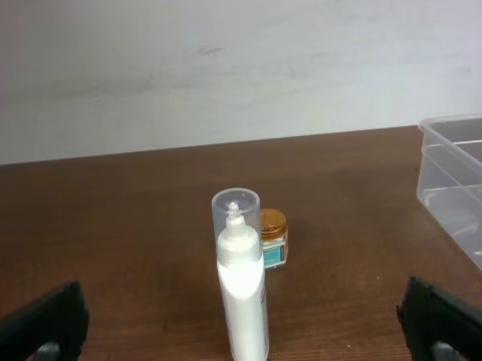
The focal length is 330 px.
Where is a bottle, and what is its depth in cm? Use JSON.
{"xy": [236, 202], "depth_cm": 19.2}
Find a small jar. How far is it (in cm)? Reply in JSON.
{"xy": [273, 219], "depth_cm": 31.8}
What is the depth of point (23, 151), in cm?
62.6
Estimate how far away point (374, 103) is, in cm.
60.8
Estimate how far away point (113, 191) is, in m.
0.507
